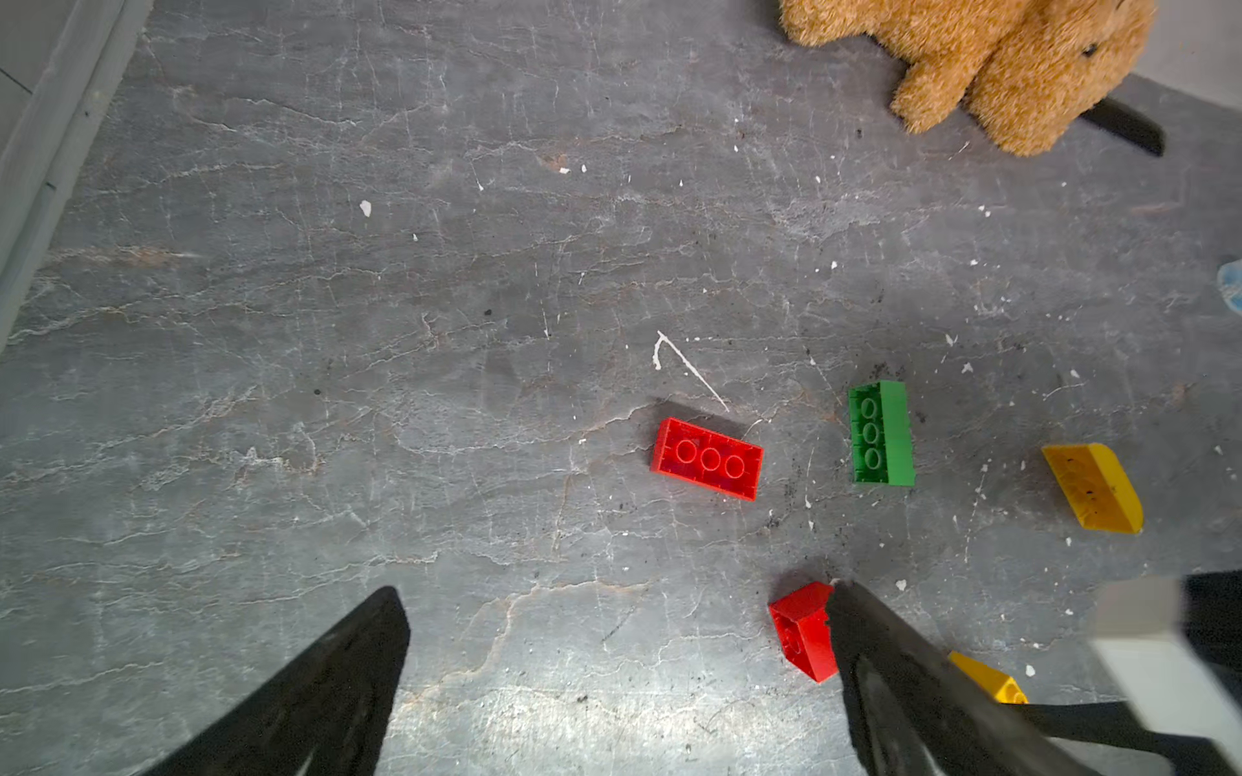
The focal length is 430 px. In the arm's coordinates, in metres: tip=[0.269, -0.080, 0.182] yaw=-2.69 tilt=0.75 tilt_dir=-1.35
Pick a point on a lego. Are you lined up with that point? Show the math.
Lego: pixel (696, 454)
Where the gripper would land if lowered straight down: (560, 538)
Offset right in the picture ≈ 0.079 m
Offset up in the picture ≈ 0.045 m
Picture right, in the arm's axes = (cos(yaw), sin(yaw)) = (cos(-2.69), sin(-2.69)) = (-0.900, -0.436)
Picture up, in the arm's axes = (-sin(yaw), cos(yaw)) = (0.436, -0.900)
Move = offset right × picture right + offset up × picture up = 0.079 × (-0.900, -0.436) + 0.045 × (0.436, -0.900) = (-0.051, -0.075) m
New position = tip + move = (0.269, -0.080) + (-0.051, -0.075) = (0.218, -0.155) m
Distance to move = √((-0.051)² + (-0.075)²) = 0.091 m
Lined up (within 0.02 m)? 0.091 ≥ 0.02, so no
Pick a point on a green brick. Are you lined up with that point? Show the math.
Green brick: pixel (877, 402)
Where the gripper would land if lowered straight down: (560, 538)
Offset right in the picture ≈ 0.208 m
Offset up in the picture ≈ 0.078 m
Picture right, in the arm's axes = (cos(yaw), sin(yaw)) = (cos(-2.69), sin(-2.69)) = (-0.900, -0.436)
Picture up, in the arm's axes = (-sin(yaw), cos(yaw)) = (0.436, -0.900)
Move = offset right × picture right + offset up × picture up = 0.208 × (-0.900, -0.436) + 0.078 × (0.436, -0.900) = (-0.153, -0.161) m
New position = tip + move = (0.269, -0.080) + (-0.153, -0.161) = (0.116, -0.241) m
Distance to move = √((-0.153)² + (-0.161)²) = 0.222 m
Lined up (within 0.02 m)? 0.222 ≥ 0.02, so no
